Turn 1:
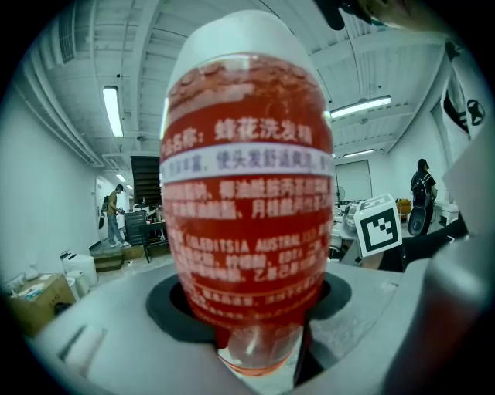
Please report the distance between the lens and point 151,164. Its depth is about 2.90 m.
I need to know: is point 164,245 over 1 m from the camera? Yes.
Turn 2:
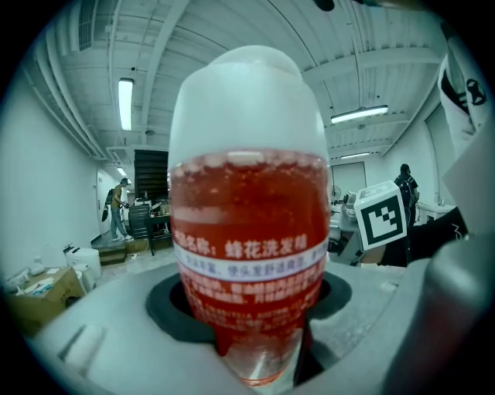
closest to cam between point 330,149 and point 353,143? Point 353,143 is closer to the camera.
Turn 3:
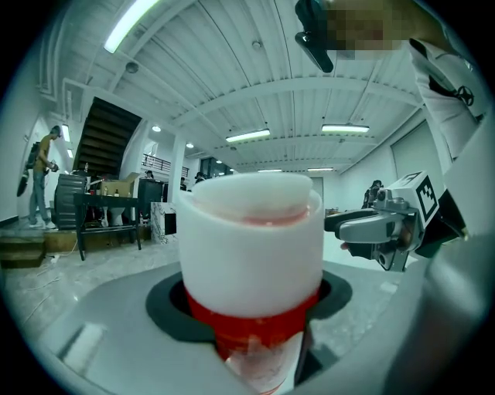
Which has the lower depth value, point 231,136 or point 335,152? Point 231,136, by the look of it.
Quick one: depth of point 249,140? 3.55 m.
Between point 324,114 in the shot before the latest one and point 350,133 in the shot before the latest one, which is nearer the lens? That would be point 324,114 in the shot before the latest one.
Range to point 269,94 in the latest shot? Somewhere near 1.72 m.
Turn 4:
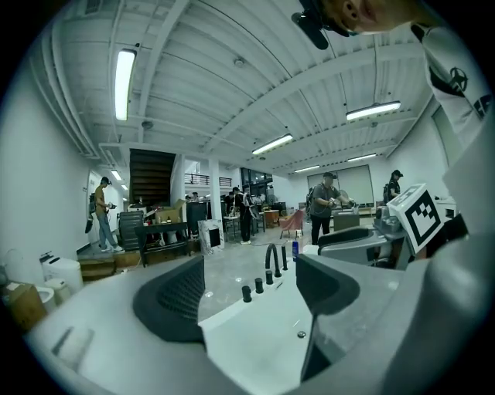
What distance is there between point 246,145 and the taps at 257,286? Around 3.43 m.
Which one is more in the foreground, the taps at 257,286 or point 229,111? That's the taps at 257,286.
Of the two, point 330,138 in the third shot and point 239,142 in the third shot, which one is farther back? Looks like point 239,142 in the third shot.
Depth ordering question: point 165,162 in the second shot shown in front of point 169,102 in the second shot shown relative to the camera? No.
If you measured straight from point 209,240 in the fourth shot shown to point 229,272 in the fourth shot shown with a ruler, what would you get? 1.03 m or so.
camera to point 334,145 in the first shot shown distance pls That's 3.52 m.
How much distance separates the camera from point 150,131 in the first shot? The camera is 1.87 m from point 150,131 in the first shot.
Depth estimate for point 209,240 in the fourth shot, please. That's 2.53 m.
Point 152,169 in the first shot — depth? Somewhere near 3.03 m.
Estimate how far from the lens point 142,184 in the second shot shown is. Roughly 3.12 m from the viewpoint.
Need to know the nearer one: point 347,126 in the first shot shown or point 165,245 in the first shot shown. Point 347,126 in the first shot shown is closer.
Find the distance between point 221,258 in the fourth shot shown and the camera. Looks like 2.27 m.
